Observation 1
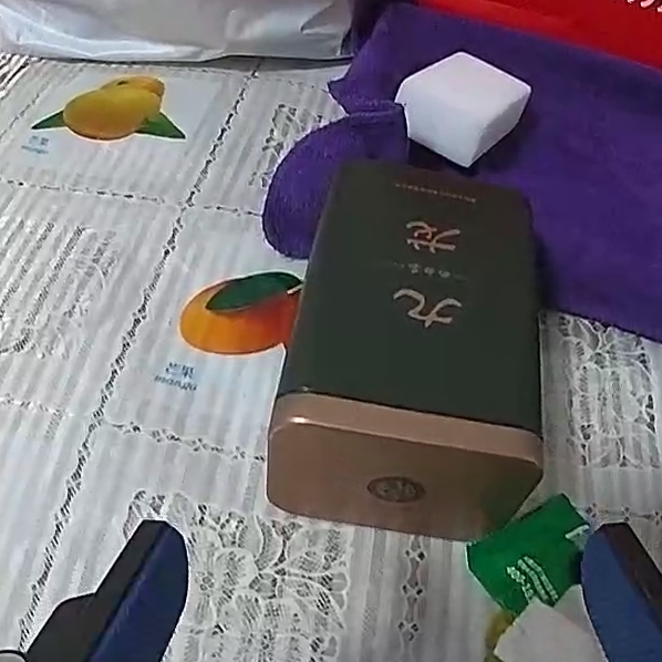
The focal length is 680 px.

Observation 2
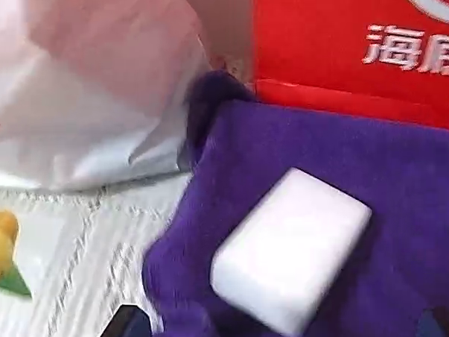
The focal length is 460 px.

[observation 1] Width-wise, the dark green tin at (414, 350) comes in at 7.6 centimeters.
